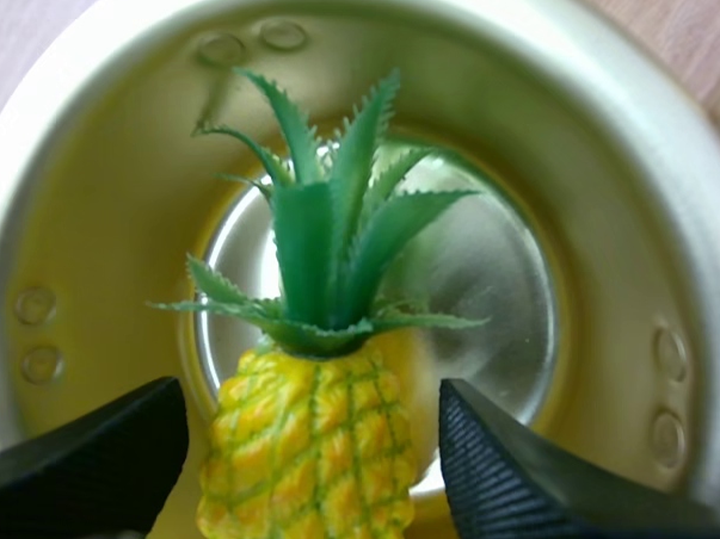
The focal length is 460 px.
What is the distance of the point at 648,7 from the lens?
131 mm

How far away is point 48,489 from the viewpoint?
0.069 metres

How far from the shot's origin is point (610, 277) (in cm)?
12.7

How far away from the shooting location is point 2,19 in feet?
0.624

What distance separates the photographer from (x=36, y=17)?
18.7cm

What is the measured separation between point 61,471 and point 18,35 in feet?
0.645

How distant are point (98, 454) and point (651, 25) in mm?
173

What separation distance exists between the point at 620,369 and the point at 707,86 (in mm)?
83

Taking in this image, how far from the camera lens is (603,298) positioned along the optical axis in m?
0.135

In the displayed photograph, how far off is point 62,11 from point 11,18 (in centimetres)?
2.5

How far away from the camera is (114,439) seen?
0.085 metres

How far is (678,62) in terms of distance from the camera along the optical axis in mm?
129

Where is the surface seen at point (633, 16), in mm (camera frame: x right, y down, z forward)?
(79, -74, 132)

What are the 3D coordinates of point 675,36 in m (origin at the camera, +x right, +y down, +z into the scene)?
(0.090, -0.067, 0.130)

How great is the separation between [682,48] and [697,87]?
12mm

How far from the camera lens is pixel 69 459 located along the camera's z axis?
73mm

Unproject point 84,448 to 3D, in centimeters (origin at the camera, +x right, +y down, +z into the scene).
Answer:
(-4.6, 3.0, 7.7)
